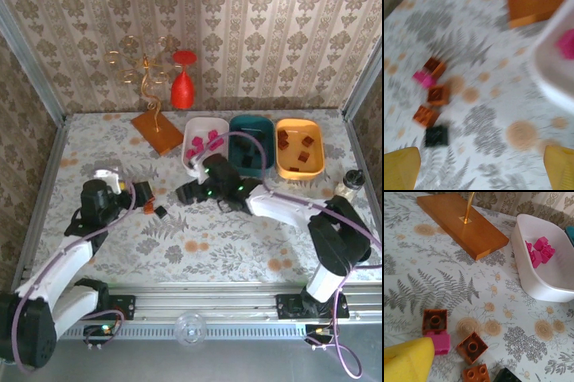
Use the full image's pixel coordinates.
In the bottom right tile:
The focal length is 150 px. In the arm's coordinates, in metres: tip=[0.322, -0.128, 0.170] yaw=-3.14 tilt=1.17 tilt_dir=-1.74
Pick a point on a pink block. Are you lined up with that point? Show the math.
Pink block: at (438, 342)
Going straight down, the gripper lands at: (464, 378)
Offset right in the image ~ -0.040 m
Offset up in the image ~ 0.035 m
Image right, in the arm's axes = (cos(yaw), sin(yaw)) = (cos(-3.14), sin(-3.14)) = (-1.000, -0.002)
Image up, in the arm's axes = (-sin(yaw), cos(yaw)) = (0.002, -1.000)
Move = offset right * image right + offset up * image up = -0.040 * (-1.000, -0.002) + 0.035 * (0.002, -1.000) = (0.040, -0.035) m
New position = tip + move = (0.322, -0.128) + (0.040, -0.035) = (0.362, -0.163) m
Length of the move = sqrt(0.040**2 + (-0.035)**2) = 0.053 m
Lined up (within 0.02 m)? 0.053 >= 0.02, so no
